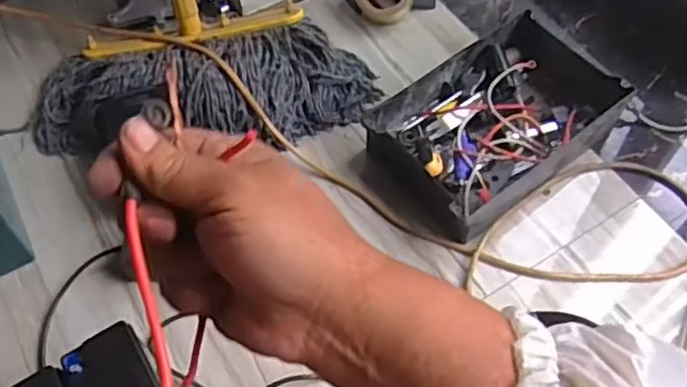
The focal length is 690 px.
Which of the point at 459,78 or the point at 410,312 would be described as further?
the point at 459,78

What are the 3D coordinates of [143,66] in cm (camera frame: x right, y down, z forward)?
(-29.5, -18.7, 99.9)

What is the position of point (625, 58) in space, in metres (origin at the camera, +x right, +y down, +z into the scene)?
(0.486, -0.234, 1.183)

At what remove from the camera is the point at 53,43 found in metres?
1.133

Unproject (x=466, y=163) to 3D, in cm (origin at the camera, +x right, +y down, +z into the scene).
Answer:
(17.2, -4.2, 96.3)

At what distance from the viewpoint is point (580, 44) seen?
1238 mm

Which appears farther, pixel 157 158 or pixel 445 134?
pixel 445 134

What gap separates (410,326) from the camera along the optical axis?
266 millimetres

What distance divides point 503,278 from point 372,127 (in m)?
0.266

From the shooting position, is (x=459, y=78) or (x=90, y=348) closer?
(x=90, y=348)

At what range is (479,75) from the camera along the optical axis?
1.038 meters

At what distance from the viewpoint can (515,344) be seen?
26.9 cm

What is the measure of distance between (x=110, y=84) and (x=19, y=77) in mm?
228

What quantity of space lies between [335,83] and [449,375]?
2.641ft

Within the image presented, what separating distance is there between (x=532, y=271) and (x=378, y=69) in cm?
39.8

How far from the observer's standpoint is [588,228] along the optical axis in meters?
0.954

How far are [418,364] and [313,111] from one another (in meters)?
0.789

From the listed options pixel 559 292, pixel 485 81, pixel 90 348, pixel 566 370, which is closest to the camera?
pixel 566 370

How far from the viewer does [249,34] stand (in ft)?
3.385

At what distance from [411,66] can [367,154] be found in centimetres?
17.6

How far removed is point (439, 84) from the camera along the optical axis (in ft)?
3.353

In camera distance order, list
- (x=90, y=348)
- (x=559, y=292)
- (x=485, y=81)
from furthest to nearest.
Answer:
(x=485, y=81)
(x=559, y=292)
(x=90, y=348)

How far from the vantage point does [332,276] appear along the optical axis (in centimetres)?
26.5
